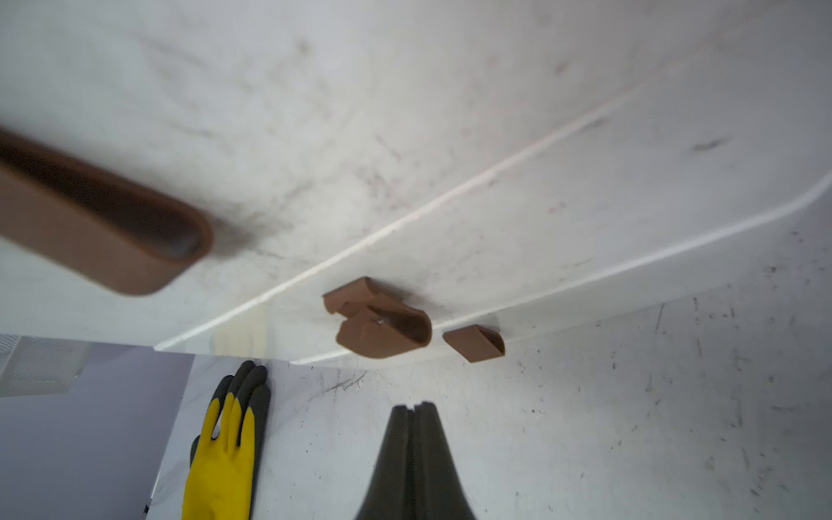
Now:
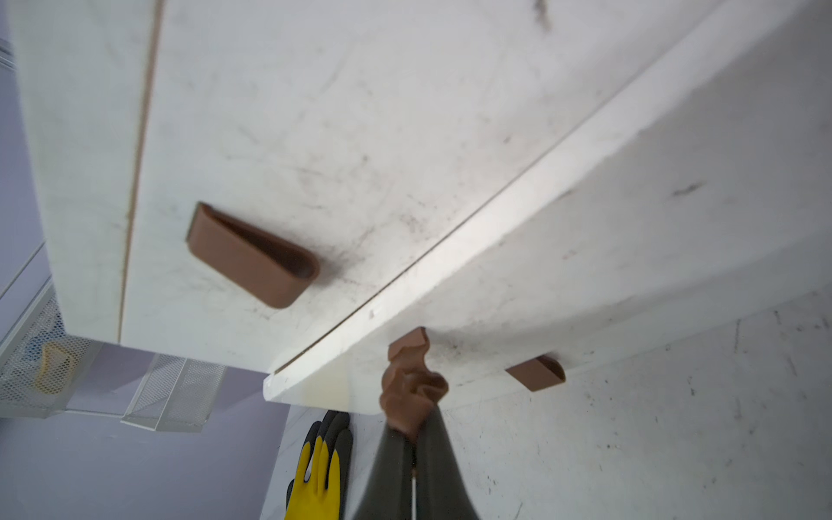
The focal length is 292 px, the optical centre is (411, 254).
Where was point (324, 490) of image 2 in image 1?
[236, 448]
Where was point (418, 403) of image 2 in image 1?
moved
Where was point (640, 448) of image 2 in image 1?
[561, 414]
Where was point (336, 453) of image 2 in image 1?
[250, 409]
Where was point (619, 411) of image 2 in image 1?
[546, 380]
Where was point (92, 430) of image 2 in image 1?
out of view
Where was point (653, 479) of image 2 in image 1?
[569, 441]
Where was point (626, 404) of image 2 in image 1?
[554, 373]
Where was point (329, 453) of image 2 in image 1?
[242, 410]
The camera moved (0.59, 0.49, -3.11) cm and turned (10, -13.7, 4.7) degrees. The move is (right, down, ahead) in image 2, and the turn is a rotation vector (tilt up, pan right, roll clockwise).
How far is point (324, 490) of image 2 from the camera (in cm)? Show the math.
Match in image 1: (236, 448)
Lens distortion: small, but non-square pixels can throw off triangulation
Estimated depth ≈ 33.9 cm
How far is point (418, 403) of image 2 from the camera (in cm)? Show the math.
Match in image 1: it moved, so can't triangulate
Estimated depth ≈ 8.0 cm
